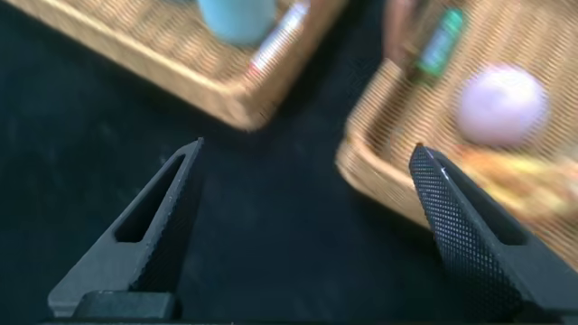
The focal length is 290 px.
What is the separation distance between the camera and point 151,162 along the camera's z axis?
0.956 ft

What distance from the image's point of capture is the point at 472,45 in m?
0.308

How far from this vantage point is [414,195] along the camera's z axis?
224 millimetres

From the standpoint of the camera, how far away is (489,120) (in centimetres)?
24.6

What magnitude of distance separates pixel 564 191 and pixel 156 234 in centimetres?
30.3

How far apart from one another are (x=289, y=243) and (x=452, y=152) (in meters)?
0.176

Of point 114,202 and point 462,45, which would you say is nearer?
point 114,202

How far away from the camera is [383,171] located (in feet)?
0.690

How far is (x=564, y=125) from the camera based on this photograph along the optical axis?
0.281 m

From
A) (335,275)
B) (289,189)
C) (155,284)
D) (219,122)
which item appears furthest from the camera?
(219,122)

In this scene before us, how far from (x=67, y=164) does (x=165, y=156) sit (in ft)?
0.335

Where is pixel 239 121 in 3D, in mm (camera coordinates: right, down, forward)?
(-45, -42, 282)

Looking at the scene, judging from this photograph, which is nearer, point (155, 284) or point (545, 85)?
point (155, 284)

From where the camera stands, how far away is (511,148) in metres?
0.276

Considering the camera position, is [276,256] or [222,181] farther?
[222,181]

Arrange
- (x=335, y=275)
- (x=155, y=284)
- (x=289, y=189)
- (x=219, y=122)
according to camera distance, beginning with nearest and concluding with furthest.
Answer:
(x=155, y=284), (x=335, y=275), (x=289, y=189), (x=219, y=122)

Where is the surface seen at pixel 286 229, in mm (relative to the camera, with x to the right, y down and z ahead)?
(0, 58, 266)

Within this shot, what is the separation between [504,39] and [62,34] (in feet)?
1.648

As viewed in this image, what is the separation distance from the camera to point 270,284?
0.826 feet

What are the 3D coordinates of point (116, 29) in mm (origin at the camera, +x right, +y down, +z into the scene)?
(-198, -158, 338)

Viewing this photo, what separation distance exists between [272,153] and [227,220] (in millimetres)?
77

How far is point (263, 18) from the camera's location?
11.54 inches
